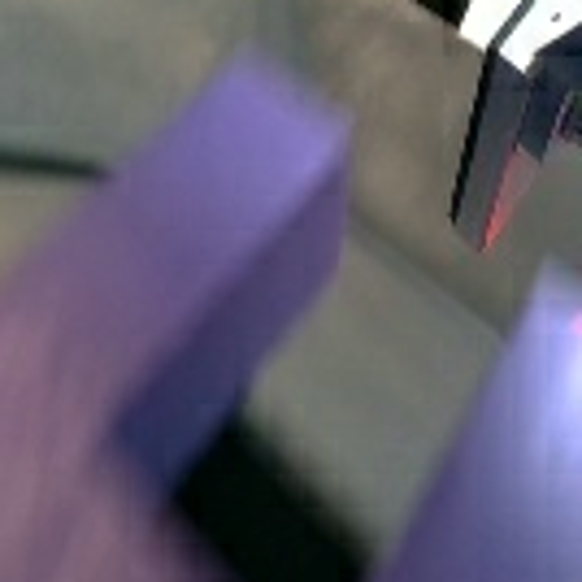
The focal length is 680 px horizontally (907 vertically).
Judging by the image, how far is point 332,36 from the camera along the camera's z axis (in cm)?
59.6

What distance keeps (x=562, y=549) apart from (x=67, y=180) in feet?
0.94

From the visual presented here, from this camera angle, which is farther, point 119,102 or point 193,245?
point 119,102

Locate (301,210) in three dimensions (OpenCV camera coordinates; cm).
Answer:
(0.2, -1.1, 12.2)

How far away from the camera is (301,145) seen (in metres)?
0.13

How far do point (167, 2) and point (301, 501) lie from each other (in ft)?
1.16

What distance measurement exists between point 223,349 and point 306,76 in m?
0.50

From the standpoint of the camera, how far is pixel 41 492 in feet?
0.31

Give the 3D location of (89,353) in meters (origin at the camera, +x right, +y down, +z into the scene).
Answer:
(-0.031, 0.007, 0.105)

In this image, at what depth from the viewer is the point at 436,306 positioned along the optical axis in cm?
49.6

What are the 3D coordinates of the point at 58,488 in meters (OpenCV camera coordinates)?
(-0.032, 0.020, 0.095)

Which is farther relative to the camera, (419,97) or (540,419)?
(419,97)

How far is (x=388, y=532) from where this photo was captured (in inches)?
9.37

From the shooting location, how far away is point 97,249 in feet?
0.38

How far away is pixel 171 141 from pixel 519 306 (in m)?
0.44

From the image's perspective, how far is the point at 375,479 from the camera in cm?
26.1

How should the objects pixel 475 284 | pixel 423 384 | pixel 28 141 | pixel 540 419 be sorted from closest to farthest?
pixel 540 419
pixel 28 141
pixel 423 384
pixel 475 284

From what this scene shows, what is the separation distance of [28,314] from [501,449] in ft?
0.24

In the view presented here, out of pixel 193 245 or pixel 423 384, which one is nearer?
pixel 193 245

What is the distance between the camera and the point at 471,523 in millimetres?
92

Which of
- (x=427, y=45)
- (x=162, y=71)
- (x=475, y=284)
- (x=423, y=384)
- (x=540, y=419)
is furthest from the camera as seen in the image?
(x=427, y=45)

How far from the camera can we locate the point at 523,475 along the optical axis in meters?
0.10

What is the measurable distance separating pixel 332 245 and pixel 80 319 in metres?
0.05
